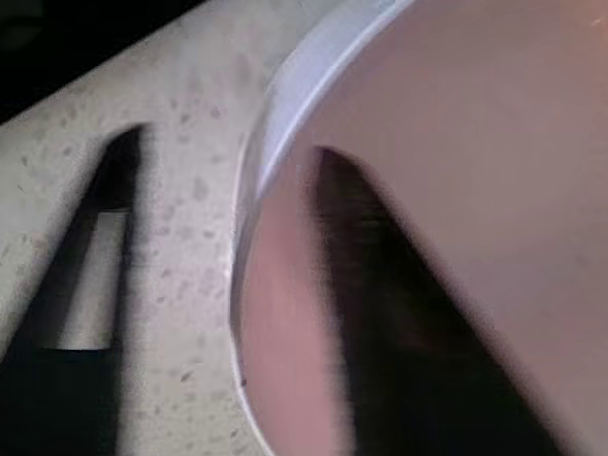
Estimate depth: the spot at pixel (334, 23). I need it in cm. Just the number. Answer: 13.7
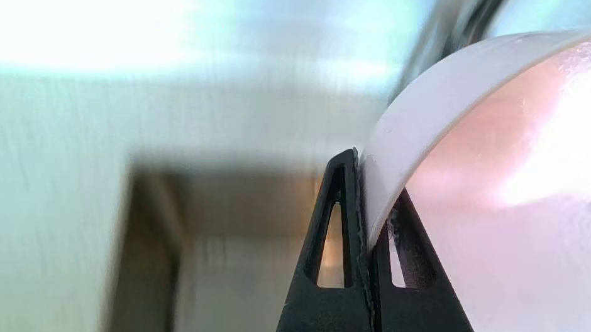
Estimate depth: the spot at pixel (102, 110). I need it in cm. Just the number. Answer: 36.4
